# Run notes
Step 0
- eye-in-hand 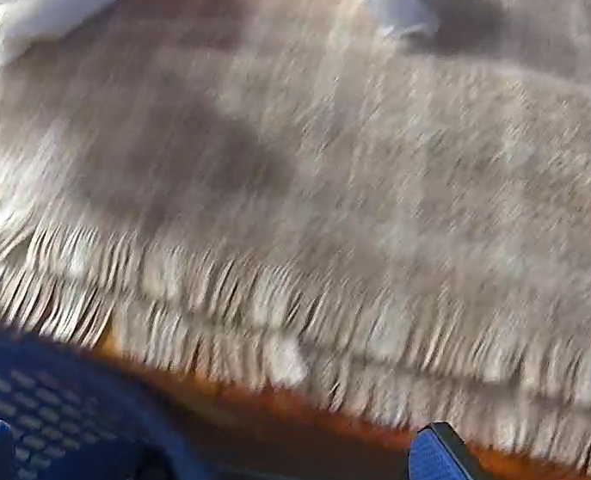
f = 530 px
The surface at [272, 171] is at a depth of 8.0 inches.
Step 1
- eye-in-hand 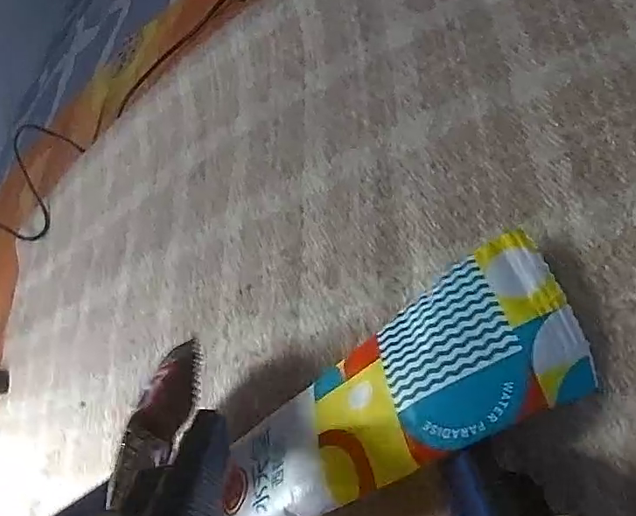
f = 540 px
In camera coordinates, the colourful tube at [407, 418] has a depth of 4.2 inches.
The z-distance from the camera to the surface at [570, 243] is 4.7 inches.
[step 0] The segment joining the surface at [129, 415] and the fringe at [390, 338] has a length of 4.8 inches.
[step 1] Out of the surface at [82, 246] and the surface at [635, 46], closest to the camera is the surface at [635, 46].
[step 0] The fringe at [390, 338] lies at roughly 6.7 inches from the camera.
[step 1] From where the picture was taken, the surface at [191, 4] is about 14.1 inches away.
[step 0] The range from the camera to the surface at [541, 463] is 5.8 inches.
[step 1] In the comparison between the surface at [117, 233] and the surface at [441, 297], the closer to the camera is the surface at [441, 297].
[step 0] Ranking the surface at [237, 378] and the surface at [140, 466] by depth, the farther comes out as the surface at [140, 466].
